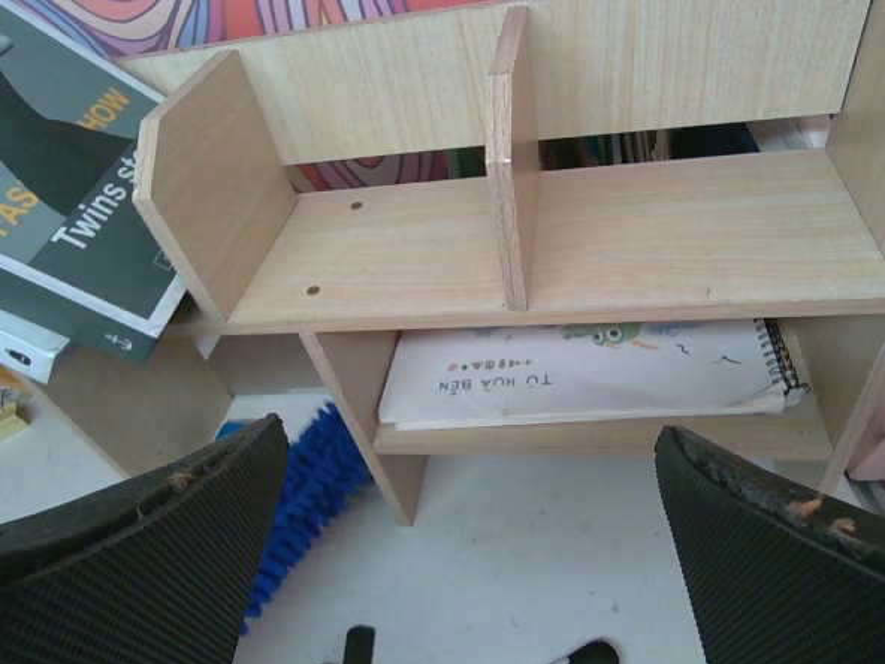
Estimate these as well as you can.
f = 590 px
The spiral notebook, left of the hand or right of it?
right
What's the lateral misalignment of the fluffy blue duster relative to the jaws in m? Just the number. Use signs: + is right.
-0.120
Is the gripper currently to the right of the divider near [214, 198], so that it must move left? (yes/no)
Yes
Give the along-axis distance from the fingertip plane to the fluffy blue duster. Measure in m. Just the number.
0.153
